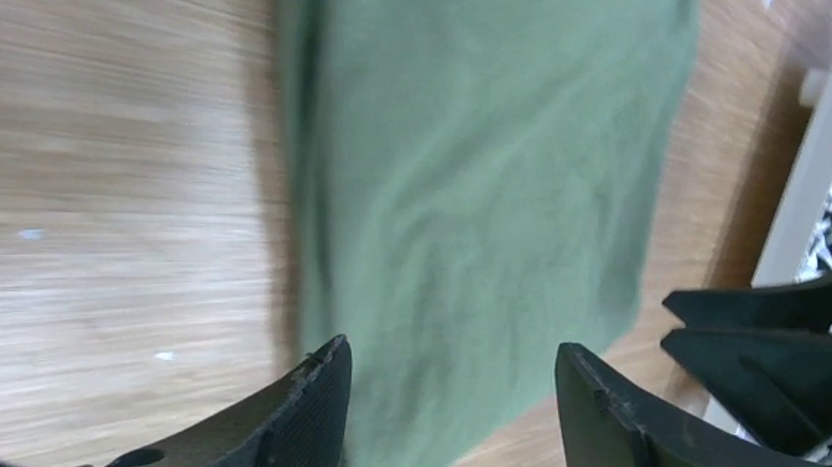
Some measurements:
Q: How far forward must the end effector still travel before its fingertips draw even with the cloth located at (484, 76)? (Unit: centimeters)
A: 10.9 cm
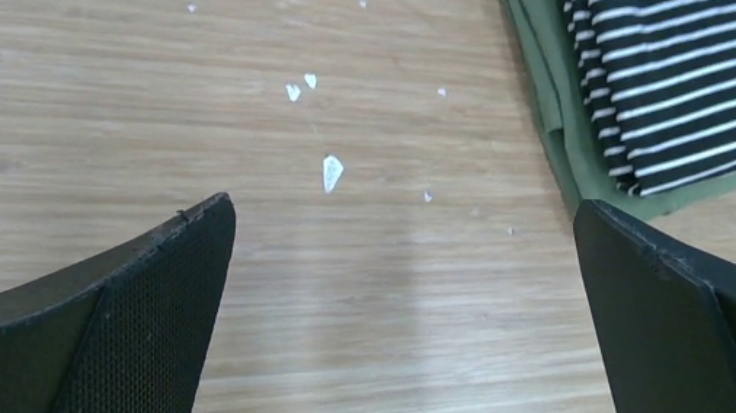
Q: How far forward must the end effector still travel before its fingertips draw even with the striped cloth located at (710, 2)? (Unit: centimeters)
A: 15.9 cm
